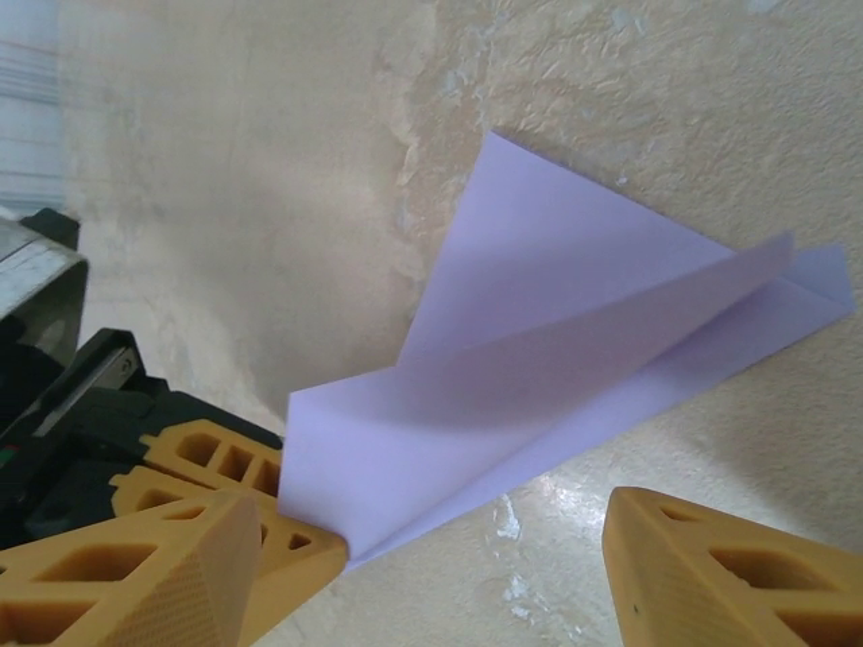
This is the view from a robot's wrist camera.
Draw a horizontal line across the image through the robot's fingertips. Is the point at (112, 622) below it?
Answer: yes
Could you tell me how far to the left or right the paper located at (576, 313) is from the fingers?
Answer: 33mm to the right
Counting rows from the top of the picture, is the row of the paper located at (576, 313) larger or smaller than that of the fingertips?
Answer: smaller
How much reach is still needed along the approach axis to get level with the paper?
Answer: 41mm
